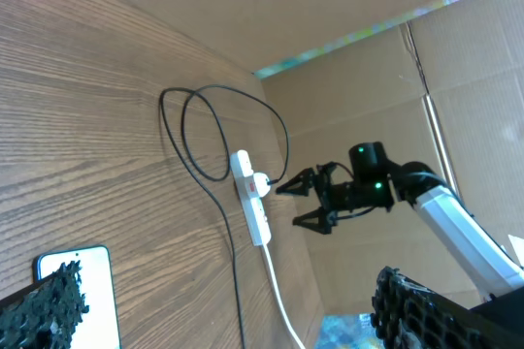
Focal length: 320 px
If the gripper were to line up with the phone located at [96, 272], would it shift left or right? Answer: Left.
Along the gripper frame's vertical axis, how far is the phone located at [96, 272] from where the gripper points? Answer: Down: 0.152 m.
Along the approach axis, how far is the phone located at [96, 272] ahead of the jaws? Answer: Roughly 0.166 m.
